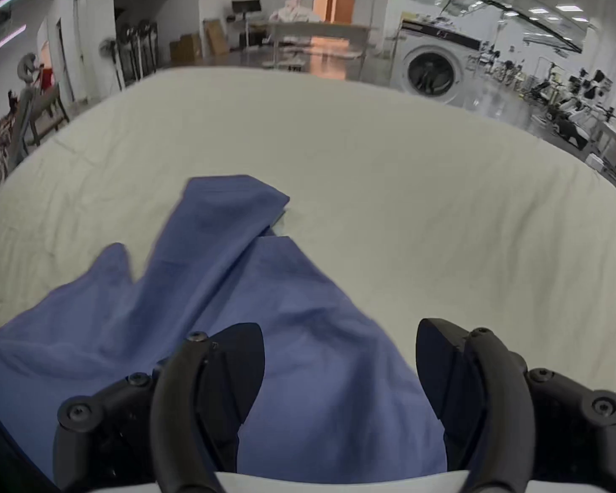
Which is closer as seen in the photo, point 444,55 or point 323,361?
point 323,361

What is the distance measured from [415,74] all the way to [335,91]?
53.67 inches

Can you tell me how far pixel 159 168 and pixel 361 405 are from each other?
0.361 m

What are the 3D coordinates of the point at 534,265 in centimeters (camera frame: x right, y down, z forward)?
(25.4, 3.1, 18.8)

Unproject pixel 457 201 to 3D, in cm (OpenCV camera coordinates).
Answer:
(18.3, -5.3, 25.1)

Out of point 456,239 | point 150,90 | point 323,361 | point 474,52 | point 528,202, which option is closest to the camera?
point 323,361

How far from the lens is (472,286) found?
0.183 meters

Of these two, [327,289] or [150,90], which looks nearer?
[327,289]

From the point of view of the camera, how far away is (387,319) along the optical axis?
17.3cm

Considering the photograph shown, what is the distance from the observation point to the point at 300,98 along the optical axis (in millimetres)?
446

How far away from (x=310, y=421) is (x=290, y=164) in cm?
27.0

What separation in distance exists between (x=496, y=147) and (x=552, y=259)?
283mm

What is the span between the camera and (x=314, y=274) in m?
0.194

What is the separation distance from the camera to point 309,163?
0.960 feet

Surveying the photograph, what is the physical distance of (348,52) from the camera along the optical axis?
3.888 m

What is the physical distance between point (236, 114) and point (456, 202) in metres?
0.402

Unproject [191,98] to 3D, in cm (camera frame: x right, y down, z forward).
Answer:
(-30.1, -34.6, 47.2)

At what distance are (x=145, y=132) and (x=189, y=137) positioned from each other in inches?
5.10

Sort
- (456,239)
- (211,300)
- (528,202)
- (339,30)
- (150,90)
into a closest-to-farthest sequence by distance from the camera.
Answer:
(211,300) → (456,239) → (528,202) → (150,90) → (339,30)

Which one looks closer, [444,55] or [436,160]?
[436,160]

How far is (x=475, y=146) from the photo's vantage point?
345 mm

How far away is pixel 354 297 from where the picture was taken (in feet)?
0.606

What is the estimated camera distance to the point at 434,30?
94.8 centimetres
